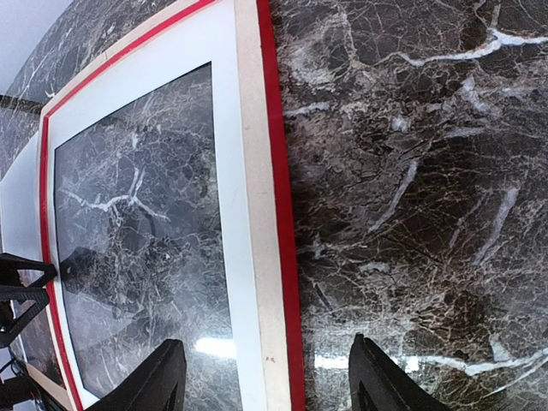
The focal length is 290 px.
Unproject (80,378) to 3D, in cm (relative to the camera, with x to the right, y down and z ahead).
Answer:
(-24.3, 22.6, 28.4)

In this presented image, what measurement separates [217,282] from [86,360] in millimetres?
249

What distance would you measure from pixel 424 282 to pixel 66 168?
360 millimetres

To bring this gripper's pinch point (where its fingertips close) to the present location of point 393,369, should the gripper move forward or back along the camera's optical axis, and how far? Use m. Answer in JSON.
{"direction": "back", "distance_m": 0.025}

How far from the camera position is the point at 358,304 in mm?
141

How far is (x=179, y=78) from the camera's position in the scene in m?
0.200

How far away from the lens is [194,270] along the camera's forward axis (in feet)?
0.624

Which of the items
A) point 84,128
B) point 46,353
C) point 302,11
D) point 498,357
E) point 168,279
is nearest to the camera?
point 498,357

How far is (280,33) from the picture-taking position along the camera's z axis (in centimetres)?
16.2

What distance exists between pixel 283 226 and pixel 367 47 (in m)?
0.108

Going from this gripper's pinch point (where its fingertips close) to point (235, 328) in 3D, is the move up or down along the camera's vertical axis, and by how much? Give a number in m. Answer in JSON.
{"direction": "down", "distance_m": 0.025}

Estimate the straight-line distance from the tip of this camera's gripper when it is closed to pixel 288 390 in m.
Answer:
0.066

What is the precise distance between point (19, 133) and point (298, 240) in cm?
57.5

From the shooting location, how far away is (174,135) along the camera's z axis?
200mm

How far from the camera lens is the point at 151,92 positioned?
0.215 metres

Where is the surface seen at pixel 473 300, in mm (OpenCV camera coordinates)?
(100, 46, 113)

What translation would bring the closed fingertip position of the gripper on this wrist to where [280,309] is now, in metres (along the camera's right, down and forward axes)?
(0.007, 0.000, 0.049)

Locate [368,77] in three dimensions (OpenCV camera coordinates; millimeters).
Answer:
(54, -68, 139)

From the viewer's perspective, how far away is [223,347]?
0.588 feet

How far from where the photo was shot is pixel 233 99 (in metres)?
0.175

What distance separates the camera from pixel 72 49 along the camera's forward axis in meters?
0.308

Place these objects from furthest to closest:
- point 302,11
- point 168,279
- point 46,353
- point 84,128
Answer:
point 46,353 > point 84,128 > point 168,279 > point 302,11

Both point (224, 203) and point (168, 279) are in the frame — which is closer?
point (224, 203)

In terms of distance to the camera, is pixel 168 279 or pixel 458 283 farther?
pixel 168 279

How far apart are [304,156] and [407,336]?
0.361 ft

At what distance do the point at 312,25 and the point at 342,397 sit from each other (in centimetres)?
22.1

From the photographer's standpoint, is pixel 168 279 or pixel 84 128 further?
pixel 84 128
